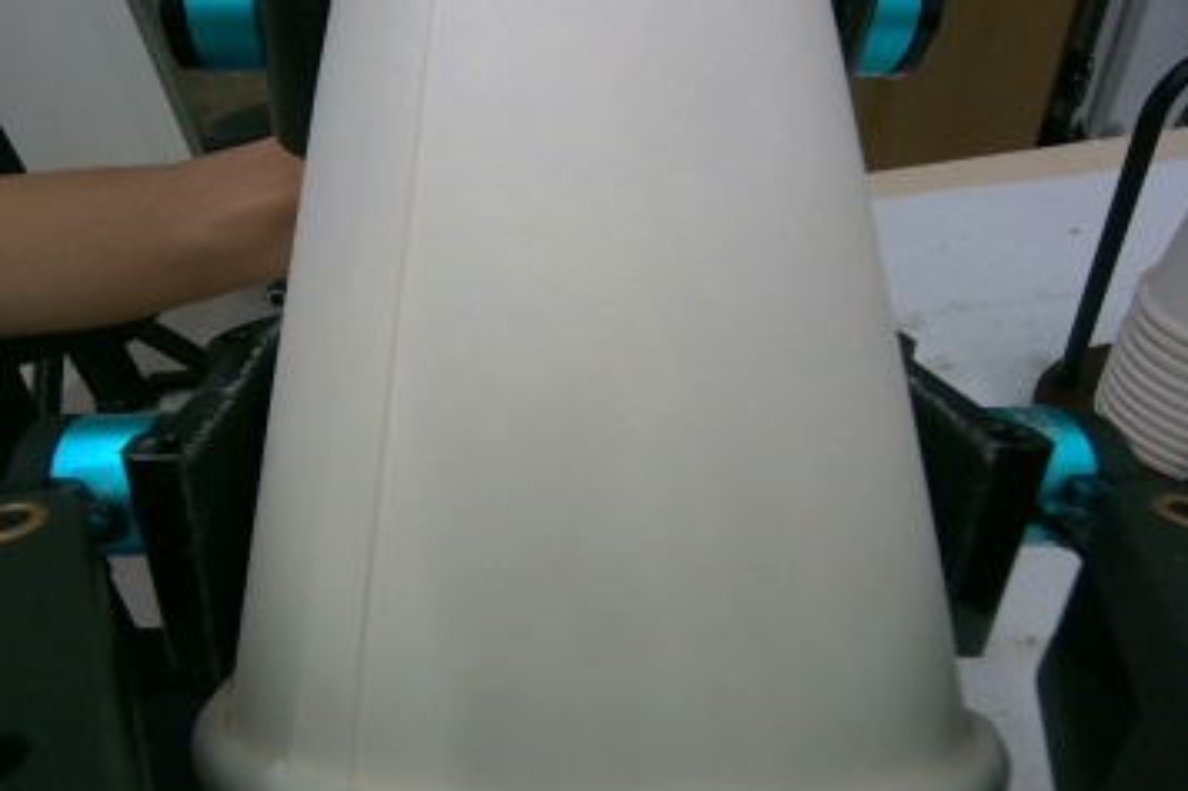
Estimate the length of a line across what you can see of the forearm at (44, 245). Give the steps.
Real size: about 7.8 cm
Edges: (43, 174), (47, 331)
Size in pixels = sqrt((47 - 43)^2 + (331 - 174)^2) = 157 px
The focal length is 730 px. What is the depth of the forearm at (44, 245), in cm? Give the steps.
Depth = focal length * real size / size in pixels = 730 * 7.8 / 157 = 36.3 cm
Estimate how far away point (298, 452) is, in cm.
7.0
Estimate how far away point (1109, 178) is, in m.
0.42
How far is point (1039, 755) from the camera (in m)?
0.19
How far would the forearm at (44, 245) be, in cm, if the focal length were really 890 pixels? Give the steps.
Depth = focal length * real size / size in pixels = 890 * 7.8 / 157 = 44.2 cm
